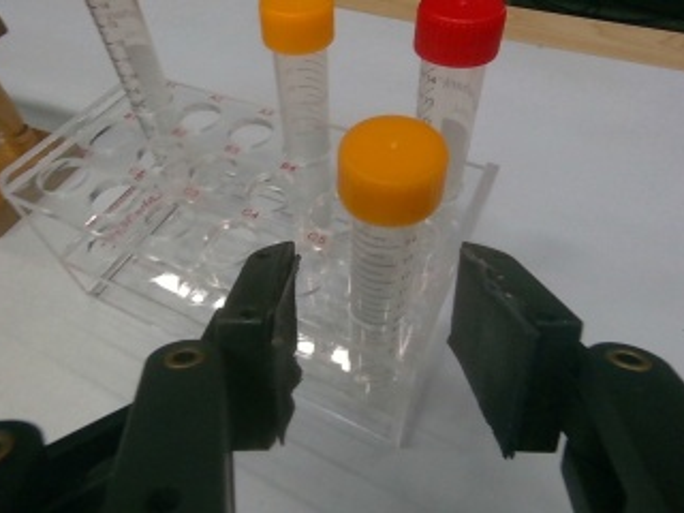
**Give the depth of the orange-capped tube at (390, 229) relative to the camera. Give it in cm. A rough figure will do. Format: JSON**
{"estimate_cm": 9}

**The point at (646, 118) is further than the red-capped tube at (456, 73) by how much? Give it in cm. A rough figure will do. Format: JSON**
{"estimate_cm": 17}

**How far away does the point at (477, 285) sit from the point where this was shot? Give it in cm. A rough figure will do. Format: JSON**
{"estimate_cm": 9}

**At what distance from the camera does the point at (274, 415) appear? Give it in cm. A rough figure will do. Format: JSON**
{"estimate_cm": 8}

**Checking: how far is the point at (103, 411) from my camera right now? Give it in cm. A rough figure will do. Format: JSON**
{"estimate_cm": 18}

